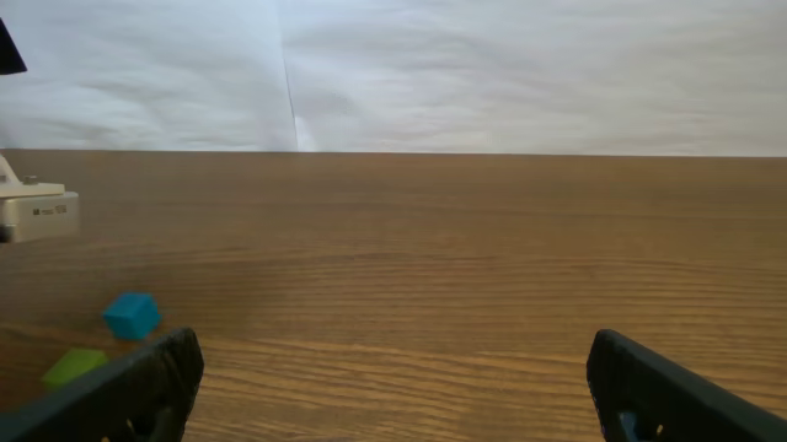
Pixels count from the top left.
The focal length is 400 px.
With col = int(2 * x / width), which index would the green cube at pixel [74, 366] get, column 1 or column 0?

Column 0.

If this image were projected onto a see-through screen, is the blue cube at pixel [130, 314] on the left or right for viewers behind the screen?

Right.

